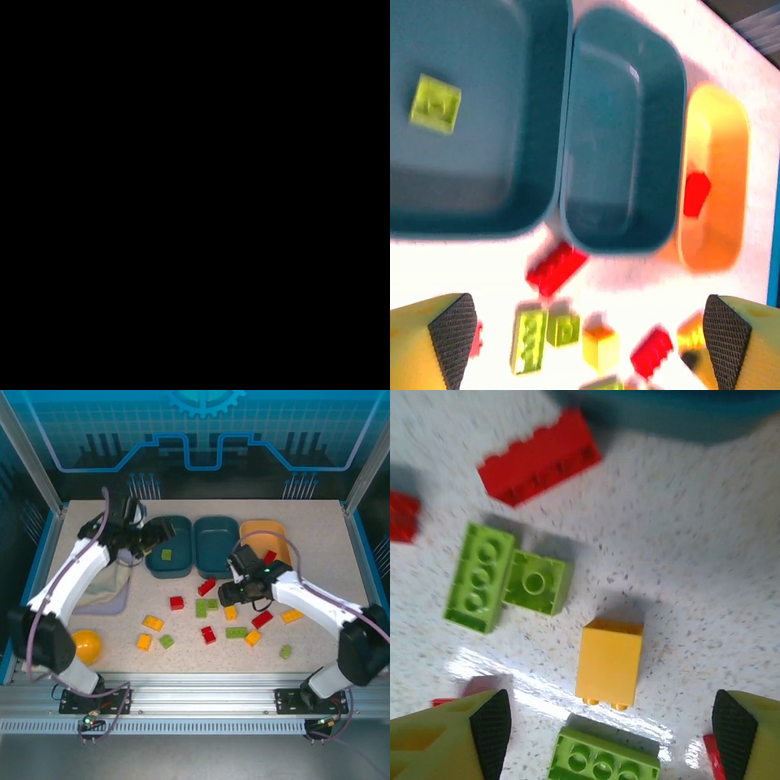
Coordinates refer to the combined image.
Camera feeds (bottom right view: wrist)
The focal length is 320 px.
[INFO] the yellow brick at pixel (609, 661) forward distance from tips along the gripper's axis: 6.4 cm
